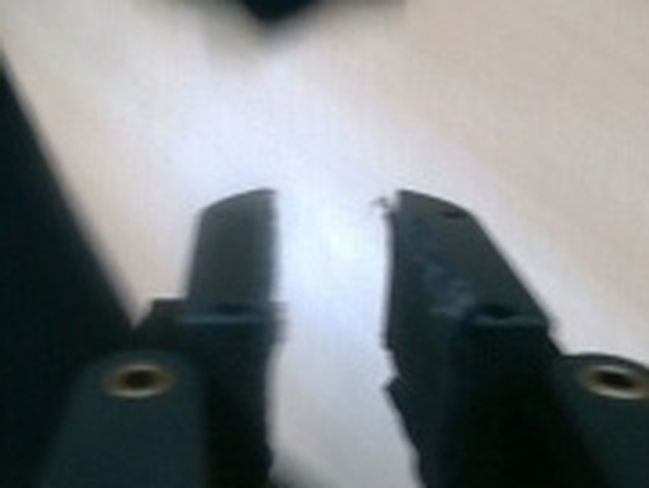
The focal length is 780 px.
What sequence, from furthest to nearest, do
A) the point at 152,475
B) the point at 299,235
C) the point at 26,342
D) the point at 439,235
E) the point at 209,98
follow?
the point at 209,98 → the point at 299,235 → the point at 26,342 → the point at 439,235 → the point at 152,475

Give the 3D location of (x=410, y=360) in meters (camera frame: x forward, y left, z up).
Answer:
(0.092, -0.010, -0.013)

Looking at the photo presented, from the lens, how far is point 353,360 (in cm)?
19.6

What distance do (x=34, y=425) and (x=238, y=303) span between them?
116mm

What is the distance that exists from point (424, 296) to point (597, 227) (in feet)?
0.50

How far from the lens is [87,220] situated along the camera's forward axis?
21.0 centimetres

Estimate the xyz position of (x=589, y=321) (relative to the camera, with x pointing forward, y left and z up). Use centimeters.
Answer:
(20.8, -6.8, -2.0)

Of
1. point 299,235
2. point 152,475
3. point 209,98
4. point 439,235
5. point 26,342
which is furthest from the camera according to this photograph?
point 209,98

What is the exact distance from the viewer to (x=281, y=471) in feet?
0.59

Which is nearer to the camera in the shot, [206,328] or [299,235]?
[206,328]

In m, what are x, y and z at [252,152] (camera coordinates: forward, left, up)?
(0.227, 0.021, 0.027)

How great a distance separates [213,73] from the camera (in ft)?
0.79

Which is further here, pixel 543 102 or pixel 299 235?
pixel 543 102

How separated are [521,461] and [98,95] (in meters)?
0.19

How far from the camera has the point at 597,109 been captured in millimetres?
247

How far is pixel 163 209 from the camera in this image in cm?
21.4

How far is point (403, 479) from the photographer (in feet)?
0.60

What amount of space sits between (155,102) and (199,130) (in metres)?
0.02

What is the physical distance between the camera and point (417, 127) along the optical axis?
0.778 ft

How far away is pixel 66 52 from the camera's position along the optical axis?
0.24 metres

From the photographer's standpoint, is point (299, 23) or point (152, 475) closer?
point (152, 475)

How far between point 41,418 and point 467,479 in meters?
0.12

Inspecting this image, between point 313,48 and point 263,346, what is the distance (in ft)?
0.62
